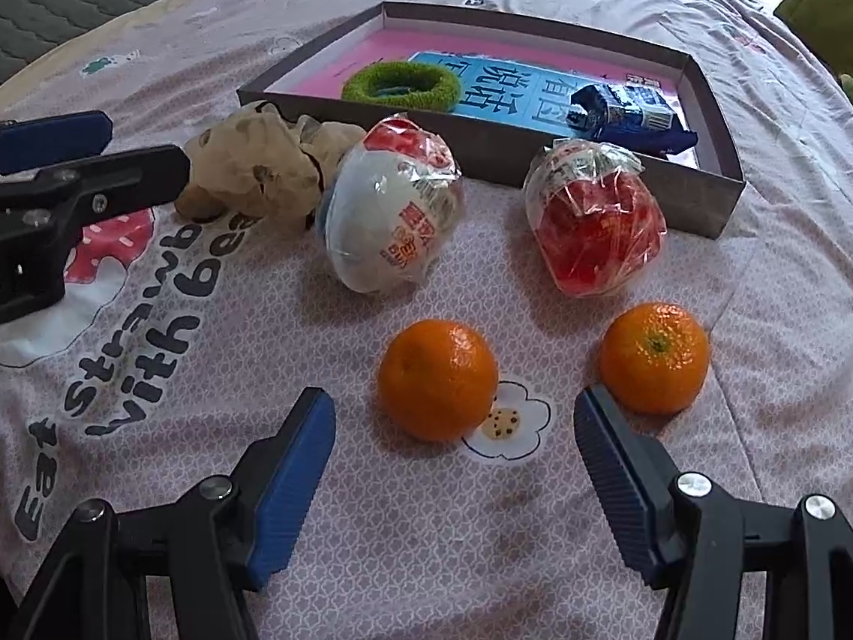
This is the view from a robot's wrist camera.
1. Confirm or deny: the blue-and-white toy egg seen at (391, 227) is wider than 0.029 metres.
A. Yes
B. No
A. Yes
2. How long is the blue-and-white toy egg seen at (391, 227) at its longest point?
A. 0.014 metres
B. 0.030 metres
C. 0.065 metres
C. 0.065 metres
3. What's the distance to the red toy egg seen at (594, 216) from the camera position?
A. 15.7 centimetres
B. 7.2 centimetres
A. 15.7 centimetres
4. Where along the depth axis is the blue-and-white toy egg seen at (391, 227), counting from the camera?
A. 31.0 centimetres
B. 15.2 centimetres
B. 15.2 centimetres
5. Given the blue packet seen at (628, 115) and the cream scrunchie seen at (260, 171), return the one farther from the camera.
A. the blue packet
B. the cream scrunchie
A. the blue packet
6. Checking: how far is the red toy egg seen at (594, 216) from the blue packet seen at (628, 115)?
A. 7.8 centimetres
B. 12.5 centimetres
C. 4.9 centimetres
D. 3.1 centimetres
B. 12.5 centimetres
